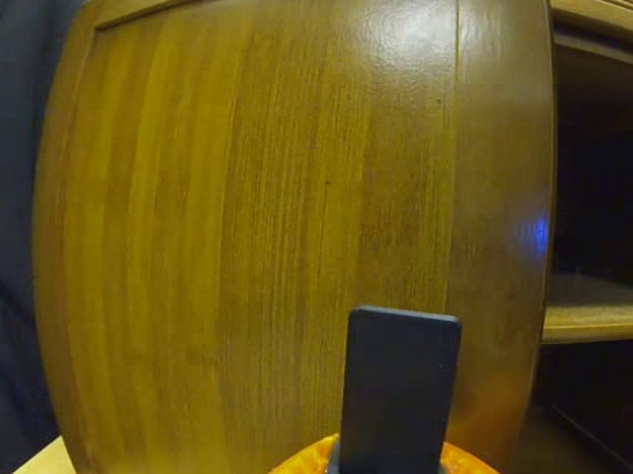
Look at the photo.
further back: the surface at (202, 207) or the surface at (357, 211):
The surface at (202, 207).
further back: the surface at (351, 60) or the surface at (537, 133):
The surface at (351, 60).
further back: the surface at (502, 351) or the surface at (293, 52):
The surface at (293, 52).
the surface at (149, 98) camera range:
156 mm.
